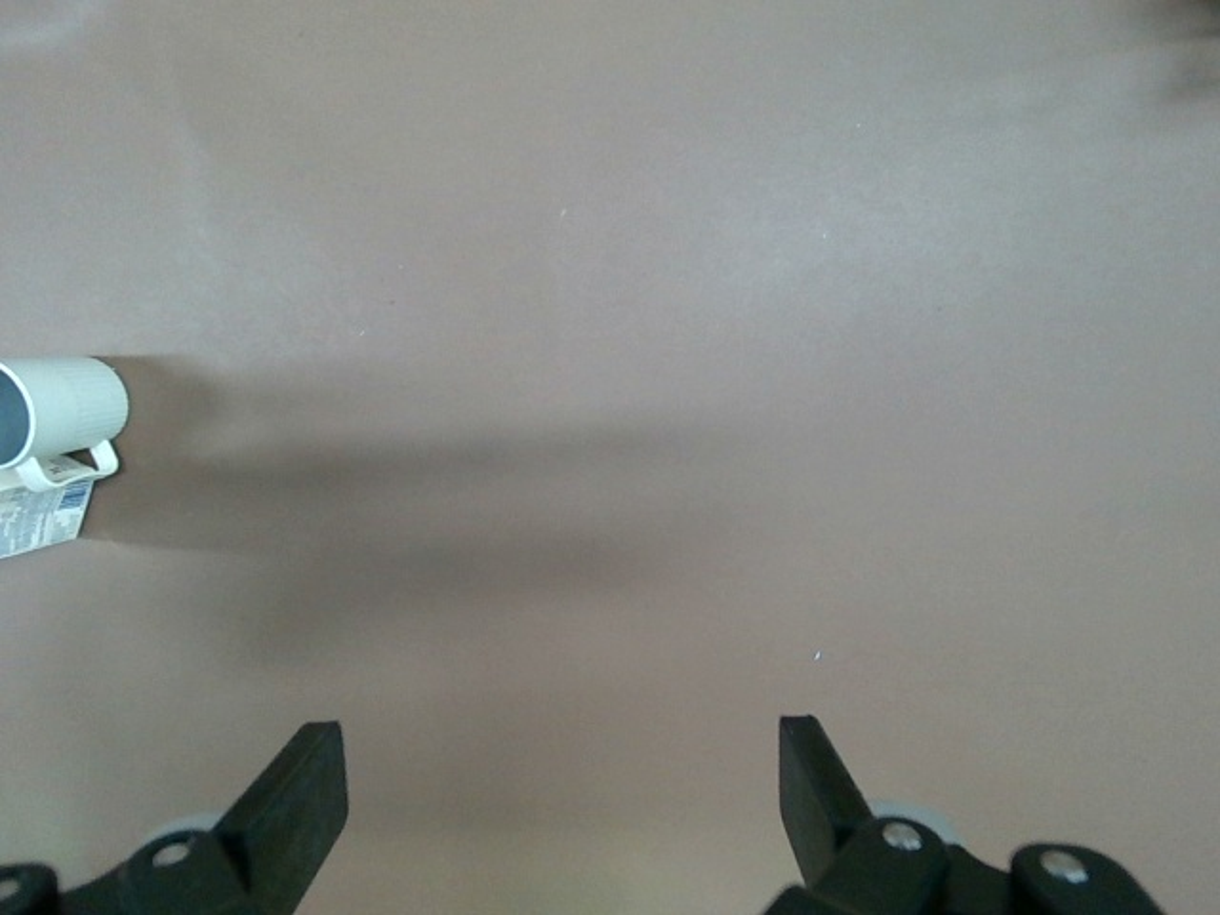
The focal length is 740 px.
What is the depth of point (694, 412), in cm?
56.6
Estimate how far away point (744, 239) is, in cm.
53.8
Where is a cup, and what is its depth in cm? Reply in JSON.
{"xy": [61, 405], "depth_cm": 55.0}
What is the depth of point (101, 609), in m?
0.669
